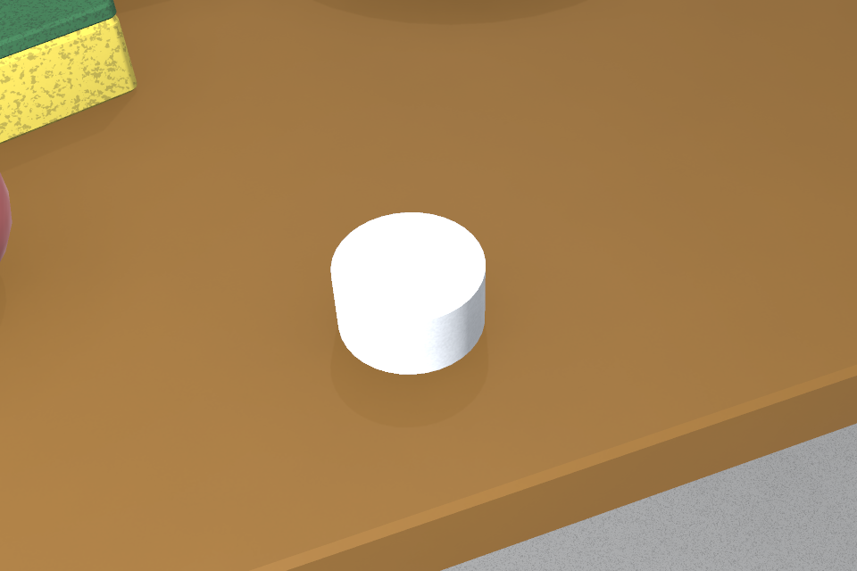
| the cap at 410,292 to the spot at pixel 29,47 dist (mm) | 163 |
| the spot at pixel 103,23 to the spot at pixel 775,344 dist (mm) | 240 |
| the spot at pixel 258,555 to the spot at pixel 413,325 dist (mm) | 68 |
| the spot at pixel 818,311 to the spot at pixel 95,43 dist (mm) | 247 |
